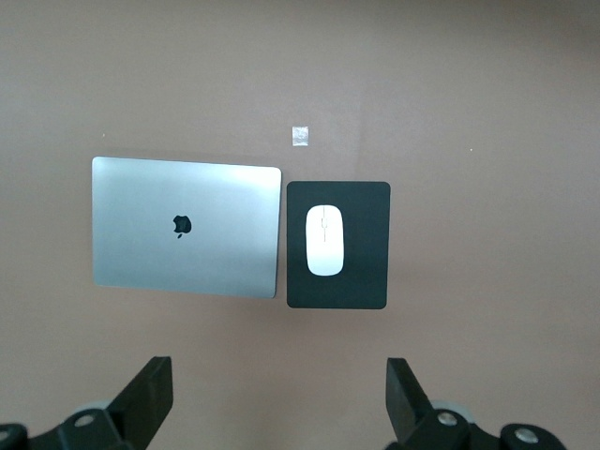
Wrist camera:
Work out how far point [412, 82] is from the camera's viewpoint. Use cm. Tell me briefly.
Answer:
Relative to the camera, point [412, 82] sits at a depth of 55 cm.
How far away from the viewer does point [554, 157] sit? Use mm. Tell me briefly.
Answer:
Point [554, 157] sits 555 mm from the camera.
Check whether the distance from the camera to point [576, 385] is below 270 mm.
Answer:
no
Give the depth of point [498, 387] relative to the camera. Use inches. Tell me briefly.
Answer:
The range from the camera to point [498, 387] is 24 in.
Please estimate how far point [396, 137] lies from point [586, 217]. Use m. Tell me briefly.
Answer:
The straight-line distance between point [396, 137] and point [586, 217] is 0.33 m.
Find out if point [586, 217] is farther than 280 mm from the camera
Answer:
yes
